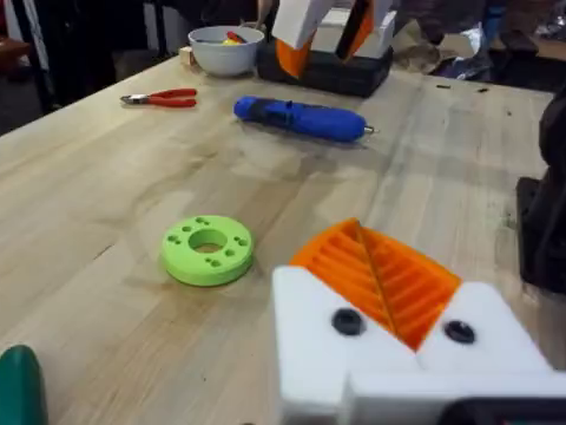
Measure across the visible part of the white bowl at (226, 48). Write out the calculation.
Physical size ~ 12.2 cm
Opposite edges: (192, 51), (255, 51)
Apparent size = 255 - 192 = 63 px
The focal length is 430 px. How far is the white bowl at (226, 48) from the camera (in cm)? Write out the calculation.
Distance from the camera = focal length * physical size / apparent size = 430 * 12.2 / 63 = 83.3 cm
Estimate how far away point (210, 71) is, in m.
0.858
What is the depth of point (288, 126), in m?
0.651
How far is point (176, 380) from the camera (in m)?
0.319
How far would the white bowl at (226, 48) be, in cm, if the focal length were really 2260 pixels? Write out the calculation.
Distance from the camera = focal length * physical size / apparent size = 2260 * 12.2 / 63 = 437.7 cm
